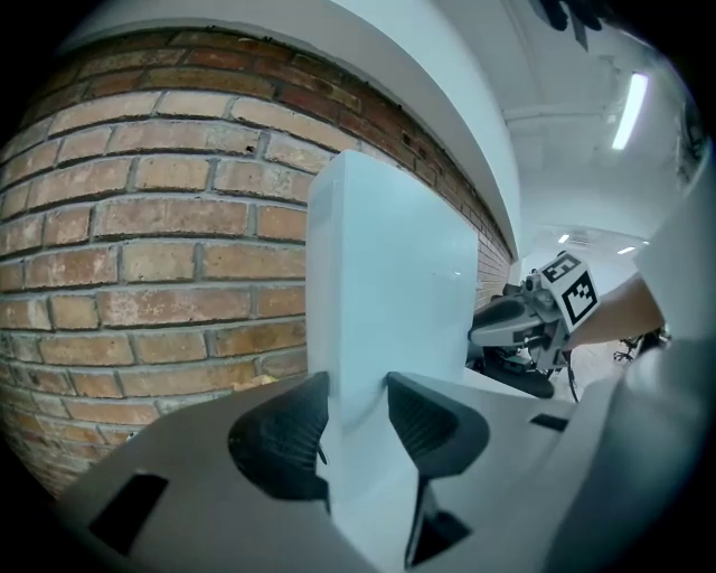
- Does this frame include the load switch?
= no
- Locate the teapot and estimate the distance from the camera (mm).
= no teapot visible
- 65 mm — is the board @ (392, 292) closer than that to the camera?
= no
